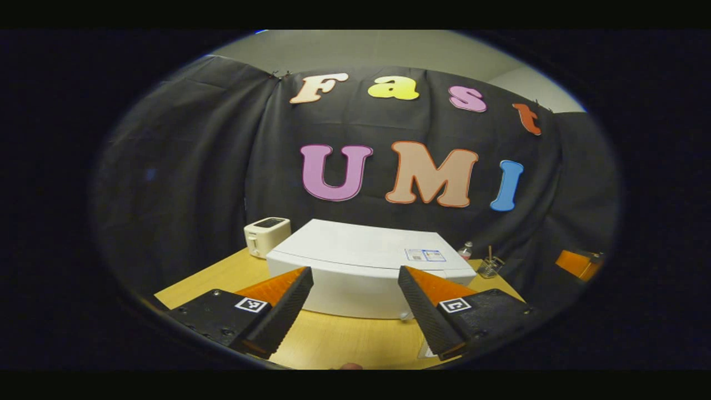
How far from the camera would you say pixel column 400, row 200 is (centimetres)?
It's 66.4 cm away.
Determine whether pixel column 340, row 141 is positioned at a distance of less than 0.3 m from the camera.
No
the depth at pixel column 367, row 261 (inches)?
Estimated at 12.8 in.
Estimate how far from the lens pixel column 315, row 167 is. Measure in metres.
Approximately 0.722 m.
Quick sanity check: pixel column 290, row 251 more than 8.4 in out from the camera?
Yes
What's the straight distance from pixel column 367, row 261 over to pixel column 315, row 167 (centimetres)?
Straight line: 53.4 cm.
